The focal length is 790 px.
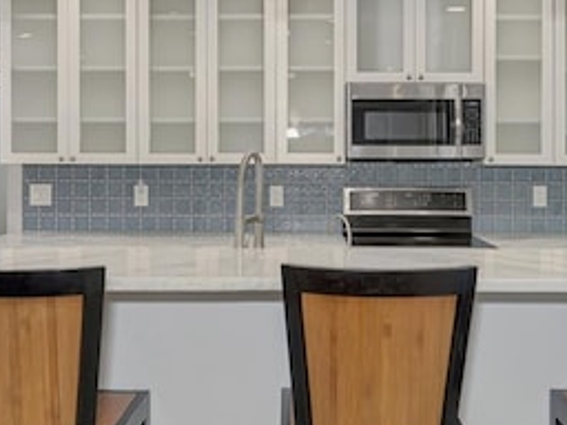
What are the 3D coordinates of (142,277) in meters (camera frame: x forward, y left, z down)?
(1.87, 0.33, 0.15)

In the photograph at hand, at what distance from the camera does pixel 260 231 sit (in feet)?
9.74

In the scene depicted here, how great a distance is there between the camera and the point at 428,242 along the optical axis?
4.22m

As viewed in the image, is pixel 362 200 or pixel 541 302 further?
pixel 362 200

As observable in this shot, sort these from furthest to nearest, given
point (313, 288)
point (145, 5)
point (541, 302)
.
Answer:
point (145, 5) → point (541, 302) → point (313, 288)

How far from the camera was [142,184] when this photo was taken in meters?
4.50

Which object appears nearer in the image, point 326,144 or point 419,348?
point 419,348

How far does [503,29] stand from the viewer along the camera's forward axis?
4202 millimetres

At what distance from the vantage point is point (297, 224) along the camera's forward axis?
4.46 m

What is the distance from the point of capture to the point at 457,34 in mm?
4176

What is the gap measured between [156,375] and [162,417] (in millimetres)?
117

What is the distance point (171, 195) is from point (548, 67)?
7.17 ft

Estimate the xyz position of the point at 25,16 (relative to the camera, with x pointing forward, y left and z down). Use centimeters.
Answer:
(422, 139, -106)

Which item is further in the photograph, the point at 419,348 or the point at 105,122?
the point at 105,122

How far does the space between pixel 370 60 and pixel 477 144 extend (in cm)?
72

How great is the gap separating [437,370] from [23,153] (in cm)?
319

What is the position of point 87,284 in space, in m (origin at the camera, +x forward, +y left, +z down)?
(1.60, 0.39, 0.14)

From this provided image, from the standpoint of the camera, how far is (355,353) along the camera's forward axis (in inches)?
64.1

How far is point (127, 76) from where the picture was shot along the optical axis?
13.8 ft

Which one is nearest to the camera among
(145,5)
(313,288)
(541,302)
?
(313,288)

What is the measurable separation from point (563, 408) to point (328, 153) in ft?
7.99

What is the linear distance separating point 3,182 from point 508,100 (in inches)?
155

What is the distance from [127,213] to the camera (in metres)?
4.52
